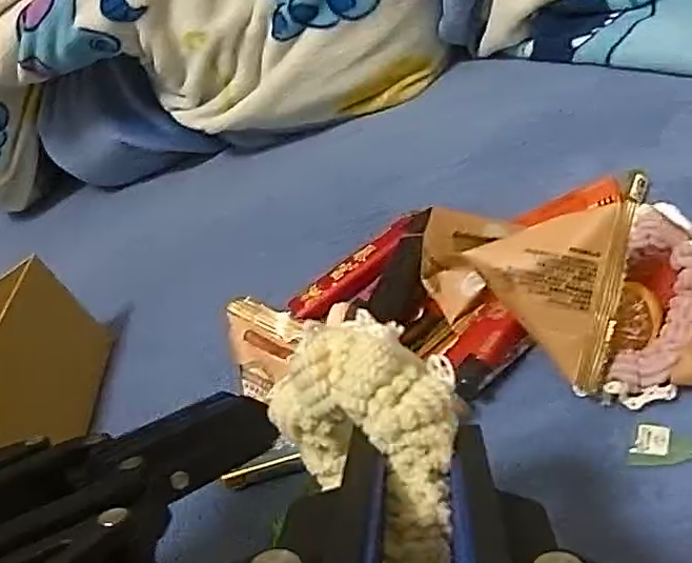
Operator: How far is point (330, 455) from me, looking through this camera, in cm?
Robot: 13.4
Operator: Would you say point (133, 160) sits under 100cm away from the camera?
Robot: Yes
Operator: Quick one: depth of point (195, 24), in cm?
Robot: 43.1
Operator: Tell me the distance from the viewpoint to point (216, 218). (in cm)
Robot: 45.8
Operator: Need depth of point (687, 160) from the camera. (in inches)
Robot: 10.3
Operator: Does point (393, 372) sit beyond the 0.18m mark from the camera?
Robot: No
